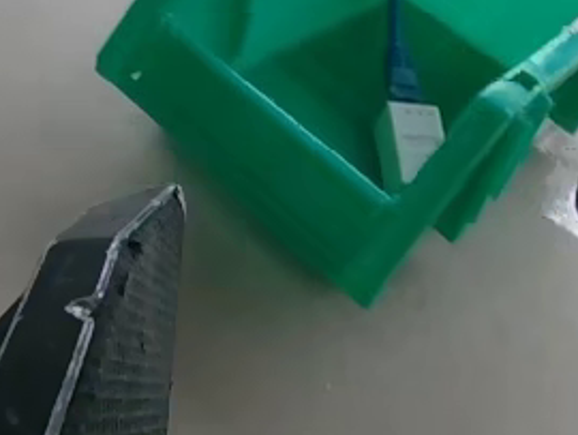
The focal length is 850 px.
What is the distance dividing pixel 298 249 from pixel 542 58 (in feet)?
0.301

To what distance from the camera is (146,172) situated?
0.920 feet

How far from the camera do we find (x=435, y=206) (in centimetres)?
23.3

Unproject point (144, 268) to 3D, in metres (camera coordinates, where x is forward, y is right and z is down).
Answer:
(0.086, -0.014, 0.005)

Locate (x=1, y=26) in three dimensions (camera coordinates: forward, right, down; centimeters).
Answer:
(31.3, -10.8, -7.2)

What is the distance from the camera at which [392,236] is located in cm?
23.8

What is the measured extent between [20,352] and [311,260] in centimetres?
19.0

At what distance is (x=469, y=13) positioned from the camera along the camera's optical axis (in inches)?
14.20

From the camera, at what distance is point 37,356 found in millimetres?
69

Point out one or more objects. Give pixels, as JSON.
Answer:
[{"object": "bin", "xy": [270, 93]}]

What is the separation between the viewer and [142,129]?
0.958 ft

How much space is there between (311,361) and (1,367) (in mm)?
184

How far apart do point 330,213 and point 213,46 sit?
0.083m

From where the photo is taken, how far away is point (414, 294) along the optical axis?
0.890 ft

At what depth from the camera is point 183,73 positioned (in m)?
0.262
